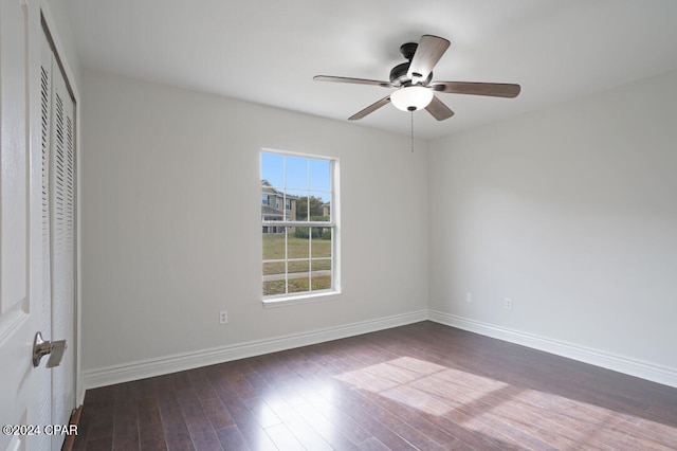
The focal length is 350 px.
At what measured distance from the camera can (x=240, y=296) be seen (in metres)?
3.48

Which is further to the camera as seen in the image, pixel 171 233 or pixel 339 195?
pixel 339 195

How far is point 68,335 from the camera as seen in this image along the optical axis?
224 cm

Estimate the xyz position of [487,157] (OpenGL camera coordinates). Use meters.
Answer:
(1.81, 0.83, -4.27)

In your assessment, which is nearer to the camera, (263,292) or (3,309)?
(3,309)

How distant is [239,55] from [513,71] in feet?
7.16

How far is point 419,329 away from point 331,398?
2.12 meters

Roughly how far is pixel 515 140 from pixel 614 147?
0.95m

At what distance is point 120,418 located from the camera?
234 centimetres

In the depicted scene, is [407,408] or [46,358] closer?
[46,358]

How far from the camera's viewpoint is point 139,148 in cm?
301

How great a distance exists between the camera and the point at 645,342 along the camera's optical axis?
301 centimetres

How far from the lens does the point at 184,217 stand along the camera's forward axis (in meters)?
3.21

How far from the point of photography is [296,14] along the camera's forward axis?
7.03 feet

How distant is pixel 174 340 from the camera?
3143 mm

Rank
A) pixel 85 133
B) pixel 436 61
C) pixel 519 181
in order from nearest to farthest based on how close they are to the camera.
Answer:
pixel 436 61
pixel 85 133
pixel 519 181

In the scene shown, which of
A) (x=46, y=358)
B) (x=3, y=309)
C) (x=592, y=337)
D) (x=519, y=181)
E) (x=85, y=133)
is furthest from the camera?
(x=519, y=181)

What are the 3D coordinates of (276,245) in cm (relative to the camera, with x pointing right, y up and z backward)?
(-67, -21, -382)

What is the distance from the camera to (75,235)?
2.46m

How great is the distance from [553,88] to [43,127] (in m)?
3.74

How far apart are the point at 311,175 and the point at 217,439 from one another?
275 centimetres

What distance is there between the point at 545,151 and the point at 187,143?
11.8ft

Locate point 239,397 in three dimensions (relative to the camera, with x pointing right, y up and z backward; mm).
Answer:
(-745, -1295, -2646)
